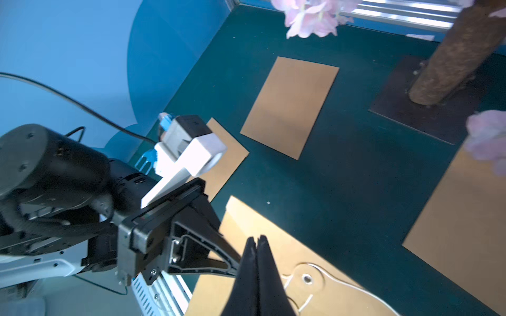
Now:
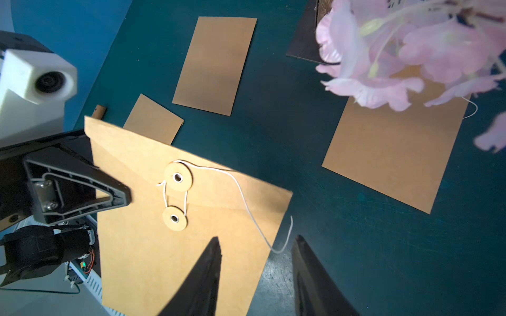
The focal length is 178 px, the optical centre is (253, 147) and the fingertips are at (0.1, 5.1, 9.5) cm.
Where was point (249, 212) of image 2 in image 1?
out of view
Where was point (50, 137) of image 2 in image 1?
[178, 189]
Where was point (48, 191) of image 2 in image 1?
[177, 246]
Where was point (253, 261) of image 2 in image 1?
out of view
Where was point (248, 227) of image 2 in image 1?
out of view
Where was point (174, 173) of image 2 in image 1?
[304, 274]
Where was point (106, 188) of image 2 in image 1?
[227, 258]
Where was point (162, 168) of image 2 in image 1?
[291, 263]
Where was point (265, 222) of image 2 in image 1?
out of view
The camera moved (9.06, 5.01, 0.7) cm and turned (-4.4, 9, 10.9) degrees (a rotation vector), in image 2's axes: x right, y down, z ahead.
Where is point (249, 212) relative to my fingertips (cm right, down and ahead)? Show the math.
In image 1: out of view, so can't triangulate
Depth ≈ 13.2 cm
Right of the camera ≈ -0.3 cm
Down from the camera ≈ 4.5 cm
Offset = (right, down, depth) − fingertips = (-0.3, 4.5, 13.2) − (0.1, 5.1, 9.5) = (-0.4, -0.6, 3.7) cm
Is that point where the fingertips would close? no
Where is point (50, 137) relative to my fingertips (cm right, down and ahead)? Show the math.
In image 1: (178, 189)
Lens distortion: small
Corrected for the turn = (178, 189) rotated by (4.4, -9, -10.9) degrees = (153, 194)
Disparity in x = 153 − 50 = 103 px
Pixels from centre = 153 − 253 = -100 px
Depth = (focal length × move right − pixels from centre × move ahead) / disparity = (178 × 9.06 − (-100) × 0.7) / 103 = (1612.68 − (-70)) / 103 = 1682.68 / 103 = 16.3 cm
Right of the camera = (x − centre x) × depth / focal length = (50 − 253) × 16.3 / 178 = -18.6 cm
Down from the camera = (y − centre y) × depth / focal length = (137 − 147) × 16.3 / 178 = -0.9 cm
Offset = (right, down, depth) − fingertips = (-18.6, -0.9, 16.3) − (0.1, 5.1, 9.5) = (-18.7, -6.0, 6.8) cm
Is that point where the fingertips would close? no
